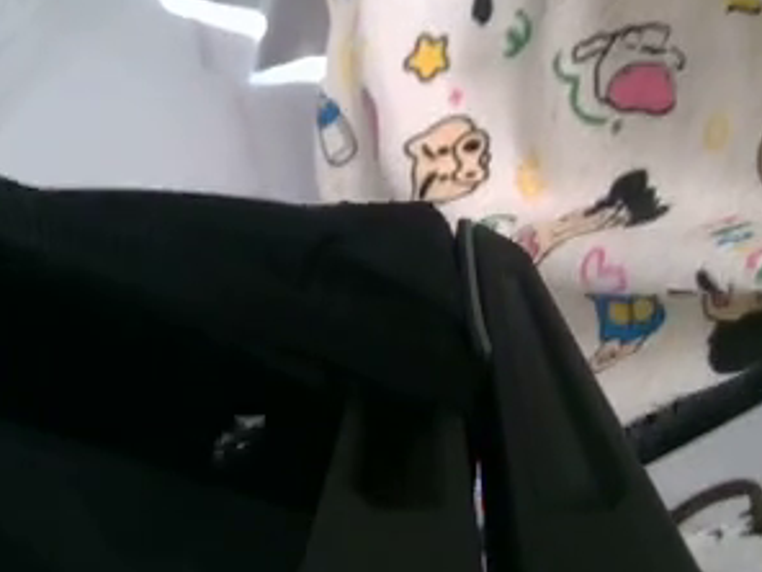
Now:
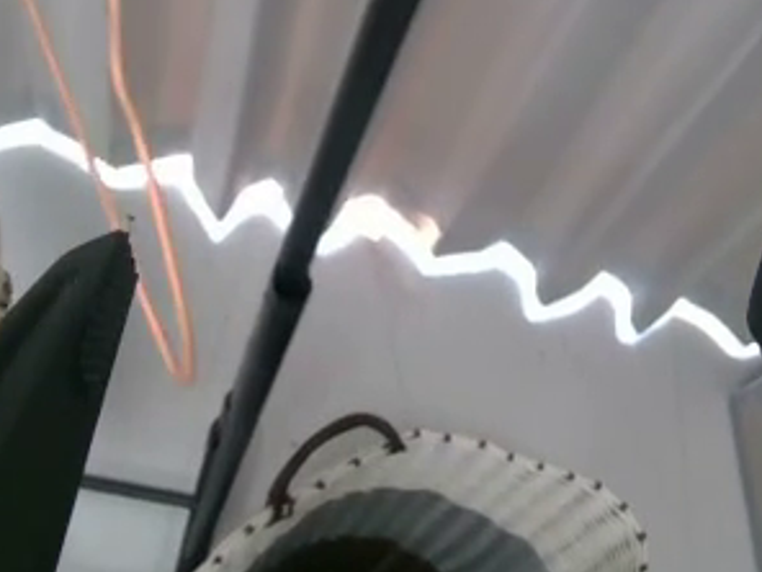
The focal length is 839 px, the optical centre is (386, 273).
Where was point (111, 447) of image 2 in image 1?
hidden
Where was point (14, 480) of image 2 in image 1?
on the gripper
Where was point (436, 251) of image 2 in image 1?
hidden
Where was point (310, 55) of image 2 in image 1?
hidden
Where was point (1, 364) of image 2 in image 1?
on the gripper
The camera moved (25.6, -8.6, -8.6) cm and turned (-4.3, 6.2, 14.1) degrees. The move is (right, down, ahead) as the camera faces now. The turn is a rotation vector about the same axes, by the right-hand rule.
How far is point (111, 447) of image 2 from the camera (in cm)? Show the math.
In image 1: hidden, so can't triangulate
Depth by eye ~ 118.1 cm
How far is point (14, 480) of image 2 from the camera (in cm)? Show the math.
In image 1: it moves with the camera, so can't triangulate
Depth by eye ~ 14.2 cm
